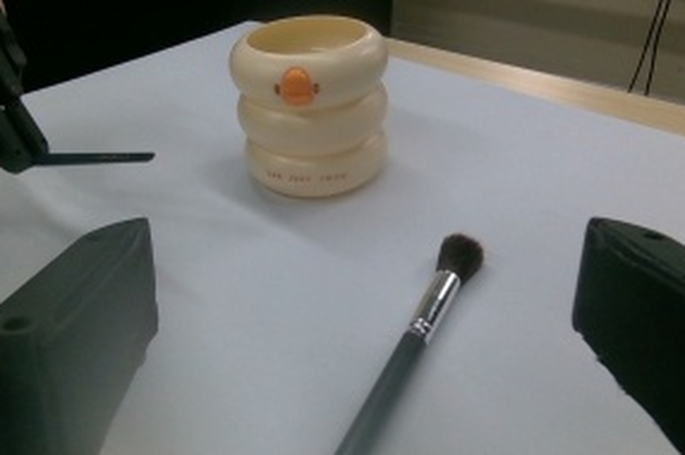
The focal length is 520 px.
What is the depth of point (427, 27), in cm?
178.5
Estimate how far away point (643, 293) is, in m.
0.079
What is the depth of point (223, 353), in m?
0.253
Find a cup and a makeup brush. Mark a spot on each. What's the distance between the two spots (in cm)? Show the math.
Cup: at (307, 61), depth ≈ 29.8 cm
Makeup brush: at (461, 259), depth ≈ 27.6 cm
Offset across the image ≈ 13.8 cm
Depth offset = 29.8 − 27.6 = 2.2 cm
Distance = √(offset across the image² + depth offset²) = √(13.8² + 2.2²) = 14.0 cm
